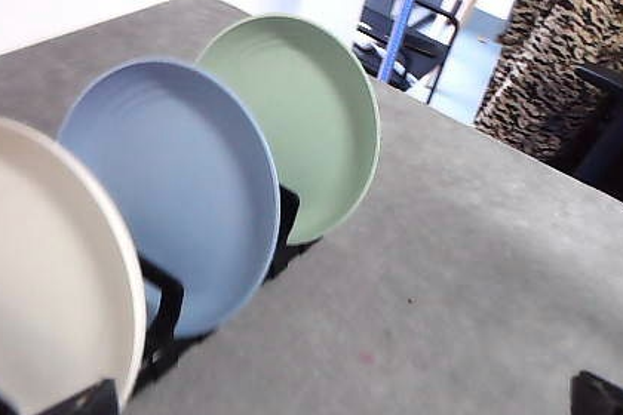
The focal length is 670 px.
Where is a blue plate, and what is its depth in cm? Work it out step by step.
Pixel: (174, 188)
Edges: (120, 66), (250, 295)
Apparent size = √((250 − 120)² + (295 − 66)²) = 263 px
True size ≈ 19.7 cm
Distance = focal length × true size / apparent size = 670 × 19.7 / 263 = 50.2 cm
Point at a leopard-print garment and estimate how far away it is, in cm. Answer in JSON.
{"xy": [588, 9], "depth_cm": 147.1}
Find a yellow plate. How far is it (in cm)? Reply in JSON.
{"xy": [2, 263], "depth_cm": 42.2}
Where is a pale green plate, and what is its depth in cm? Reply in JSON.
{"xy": [298, 113], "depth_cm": 60.1}
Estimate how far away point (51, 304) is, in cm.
41.4
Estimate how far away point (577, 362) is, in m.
0.63
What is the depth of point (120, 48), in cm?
84.2
